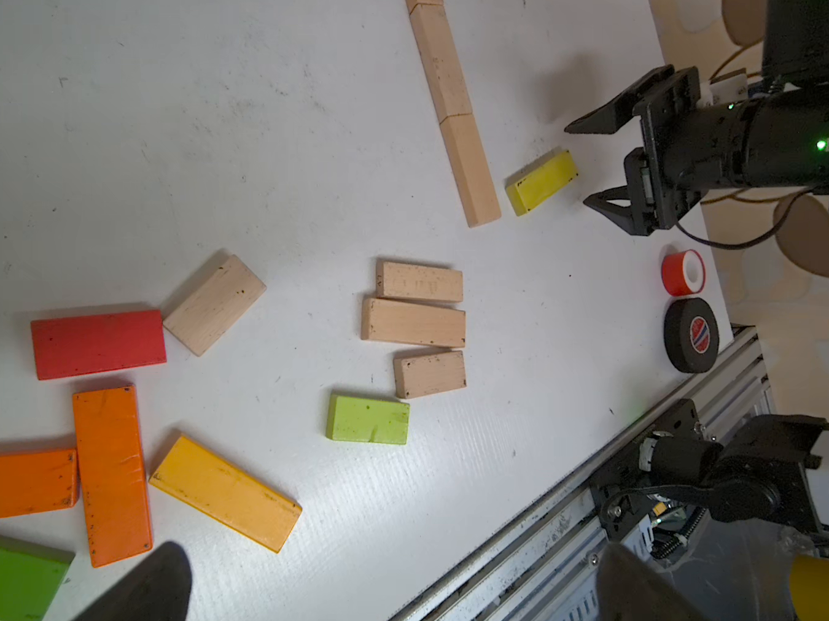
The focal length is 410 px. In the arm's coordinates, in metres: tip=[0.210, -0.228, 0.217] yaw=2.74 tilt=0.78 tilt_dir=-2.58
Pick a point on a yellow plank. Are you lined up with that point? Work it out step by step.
Yellow plank: pixel (193, 475)
Going straight down, the gripper lands at: (243, 456)
Gap right in the image ~ -0.030 m
Gap up in the image ~ -0.008 m
Image right, in the arm's axes = (cos(yaw), sin(yaw)) = (cos(2.74), sin(2.74)) = (-0.920, 0.391)
Image up, in the arm's axes = (-sin(yaw), cos(yaw)) = (-0.391, -0.920)
Move = gap right * image right + gap up * image up = -0.030 * (-0.920, 0.391) + (-0.008) * (-0.391, -0.920) = (0.031, -0.004) m
Goal = tip + move = (0.210, -0.228) + (0.031, -0.004) = (0.241, -0.232) m
Length of the move = sqrt(0.031**2 + (-0.004)**2) = 0.031 m
Lined up (within 0.02 m)? 0.031 >= 0.02, so no
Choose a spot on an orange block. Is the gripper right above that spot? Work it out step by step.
Orange block: pixel (107, 434)
Going straight down, the gripper lands at: (243, 456)
Gap right in the image ~ -0.074 m
Gap up in the image ~ 0.016 m
Image right, in the arm's axes = (cos(yaw), sin(yaw)) = (cos(2.74), sin(2.74)) = (-0.920, 0.391)
Image up, in the arm's axes = (-sin(yaw), cos(yaw)) = (-0.391, -0.920)
Move = gap right * image right + gap up * image up = -0.074 * (-0.920, 0.391) + 0.016 * (-0.391, -0.920) = (0.062, -0.044) m
Goal = tip + move = (0.210, -0.228) + (0.062, -0.044) = (0.272, -0.272) m
Length of the move = sqrt(0.062**2 + (-0.044)**2) = 0.076 m
Lined up (within 0.02 m)? 0.076 >= 0.02, so no
